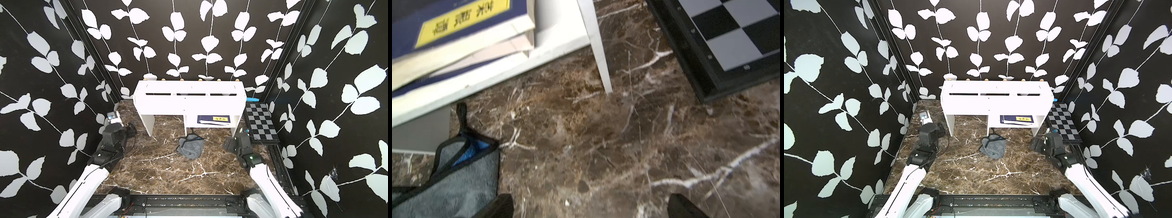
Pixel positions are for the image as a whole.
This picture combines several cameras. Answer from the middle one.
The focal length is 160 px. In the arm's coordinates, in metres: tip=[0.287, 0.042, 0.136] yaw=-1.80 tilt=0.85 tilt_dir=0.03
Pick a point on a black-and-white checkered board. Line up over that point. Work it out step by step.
Black-and-white checkered board: at (744, 12)
Spot straight below the gripper: (619, 184)
Gap right in the image ≈ 0.165 m
Gap up in the image ≈ 0.185 m
Image right, in the arm's axes = (cos(yaw), sin(yaw)) = (cos(-1.80), sin(-1.80)) = (-0.227, -0.974)
Image up, in the arm's axes = (-sin(yaw), cos(yaw)) = (0.974, -0.227)
Move = gap right × image right + gap up × image up = 0.165 × (-0.227, -0.974) + 0.185 × (0.974, -0.227) = (0.143, -0.203) m
New position = tip + move = (0.287, 0.042) + (0.143, -0.203) = (0.430, -0.161) m
Length of the move = √(0.143² + (-0.203)²) = 0.248 m
Lined up before the move (within 0.02 m)? 0.248 ≥ 0.02, so no
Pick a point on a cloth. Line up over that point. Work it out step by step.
Cloth: at (436, 196)
Spot straight below the gripper: (619, 184)
Gap right in the image ≈ -0.274 m
Gap up in the image ≈ -0.021 m
Image right, in the arm's axes = (cos(yaw), sin(yaw)) = (cos(-1.80), sin(-1.80)) = (-0.227, -0.974)
Image up, in the arm's axes = (-sin(yaw), cos(yaw)) = (0.974, -0.227)
Move = gap right × image right + gap up × image up = -0.274 × (-0.227, -0.974) + (-0.021) × (0.974, -0.227) = (0.042, 0.272) m
New position = tip + move = (0.287, 0.042) + (0.042, 0.272) = (0.329, 0.314) m
Length of the move = √(0.042² + 0.272²) = 0.275 m
Lined up before the move (within 0.02 m)? 0.275 ≥ 0.02, so no
